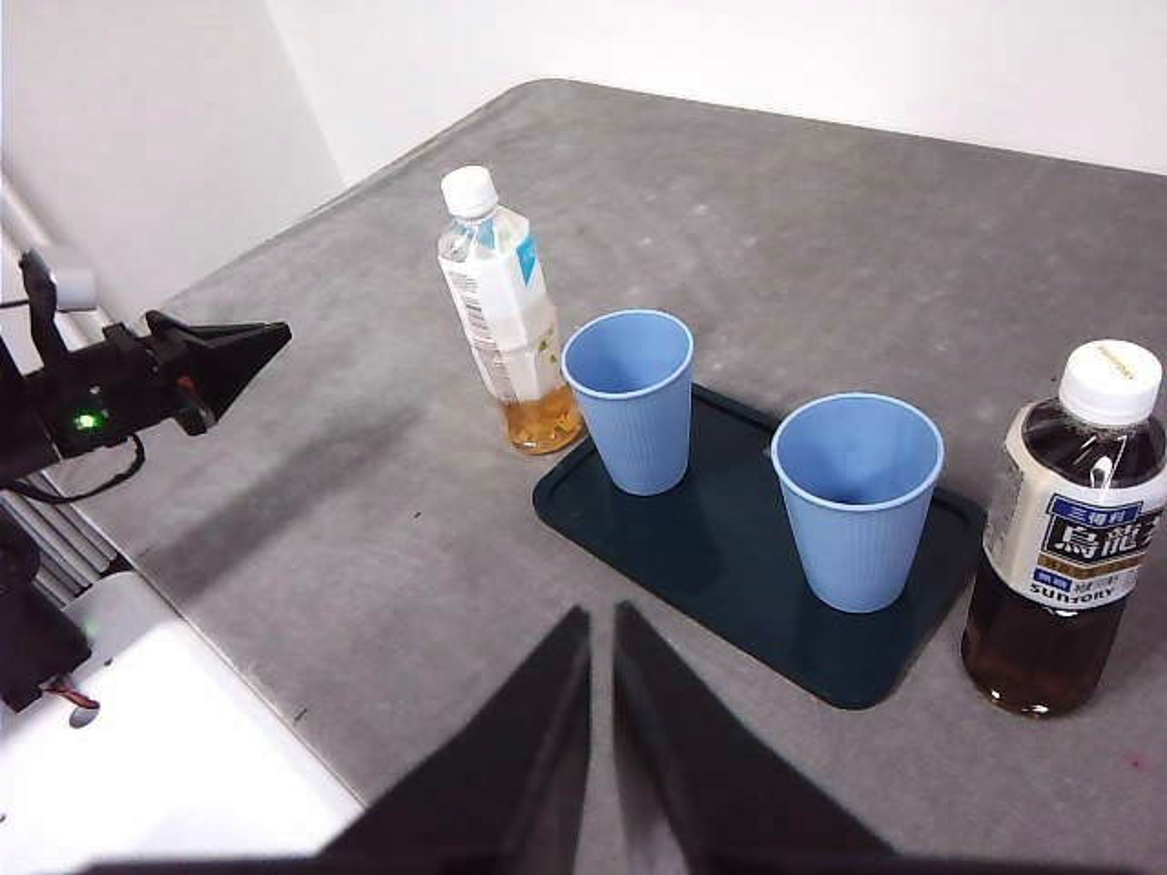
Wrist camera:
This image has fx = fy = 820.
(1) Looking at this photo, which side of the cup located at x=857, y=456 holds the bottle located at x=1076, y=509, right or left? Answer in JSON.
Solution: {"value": "right"}
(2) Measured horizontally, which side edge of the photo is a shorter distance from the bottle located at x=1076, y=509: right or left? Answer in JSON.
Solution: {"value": "right"}
